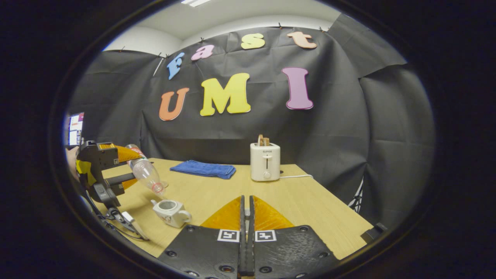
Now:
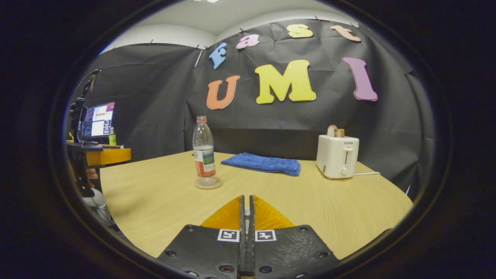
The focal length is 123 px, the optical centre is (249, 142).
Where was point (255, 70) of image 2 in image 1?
[202, 84]
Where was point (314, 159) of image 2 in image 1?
[249, 163]
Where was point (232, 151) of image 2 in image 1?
[181, 159]
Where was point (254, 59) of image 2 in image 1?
[203, 72]
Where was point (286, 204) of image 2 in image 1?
[209, 200]
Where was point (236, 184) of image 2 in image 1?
[177, 188]
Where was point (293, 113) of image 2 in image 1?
[230, 124]
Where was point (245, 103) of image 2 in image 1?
[191, 115]
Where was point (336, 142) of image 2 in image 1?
[256, 150]
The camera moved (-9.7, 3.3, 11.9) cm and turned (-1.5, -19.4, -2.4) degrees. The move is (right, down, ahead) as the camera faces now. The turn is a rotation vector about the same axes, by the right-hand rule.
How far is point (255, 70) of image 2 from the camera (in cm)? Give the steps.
Same point in image 1: (202, 84)
Lens distortion: too large to triangulate
Depth by eye ≈ 71.8 cm
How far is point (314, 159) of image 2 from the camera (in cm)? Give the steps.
Same point in image 1: (249, 163)
Lens distortion: too large to triangulate
Depth by eye ≈ 58.5 cm
